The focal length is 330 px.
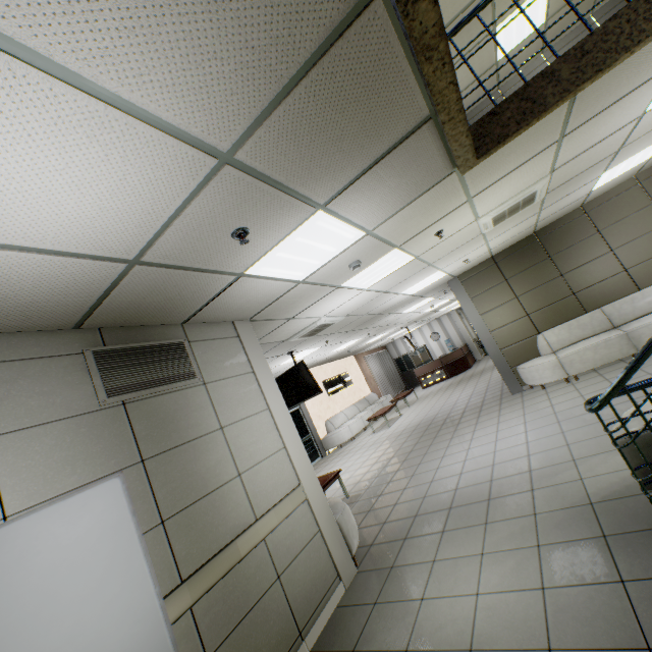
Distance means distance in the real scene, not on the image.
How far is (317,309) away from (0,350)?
3852 mm

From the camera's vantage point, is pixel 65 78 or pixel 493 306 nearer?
pixel 65 78

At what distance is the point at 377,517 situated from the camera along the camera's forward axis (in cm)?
492

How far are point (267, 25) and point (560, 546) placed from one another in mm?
3984

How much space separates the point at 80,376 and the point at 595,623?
12.7 ft

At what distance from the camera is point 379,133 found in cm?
210

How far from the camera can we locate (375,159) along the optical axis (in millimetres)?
2332

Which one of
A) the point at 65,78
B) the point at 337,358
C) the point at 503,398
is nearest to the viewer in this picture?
the point at 65,78

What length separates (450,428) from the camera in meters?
7.79

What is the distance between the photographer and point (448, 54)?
164cm

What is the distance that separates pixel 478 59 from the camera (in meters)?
6.78

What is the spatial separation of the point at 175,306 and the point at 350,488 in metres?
5.60

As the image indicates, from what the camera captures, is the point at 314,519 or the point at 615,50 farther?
the point at 314,519

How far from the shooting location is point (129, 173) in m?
1.57

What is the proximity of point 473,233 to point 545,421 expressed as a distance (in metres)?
3.38

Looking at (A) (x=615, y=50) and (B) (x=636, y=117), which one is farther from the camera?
(B) (x=636, y=117)

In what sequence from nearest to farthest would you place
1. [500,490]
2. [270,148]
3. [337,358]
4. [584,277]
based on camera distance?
[270,148]
[500,490]
[584,277]
[337,358]

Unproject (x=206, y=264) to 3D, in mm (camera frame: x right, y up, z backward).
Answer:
(-963, 496, -2623)

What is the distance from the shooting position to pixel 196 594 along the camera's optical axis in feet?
7.88

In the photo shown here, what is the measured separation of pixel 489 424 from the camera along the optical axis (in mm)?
6723

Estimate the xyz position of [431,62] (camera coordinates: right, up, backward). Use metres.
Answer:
(0.53, 1.33, -1.64)

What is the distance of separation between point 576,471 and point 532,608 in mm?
1969

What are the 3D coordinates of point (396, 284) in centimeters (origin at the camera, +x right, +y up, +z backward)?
(140, 82, -644)
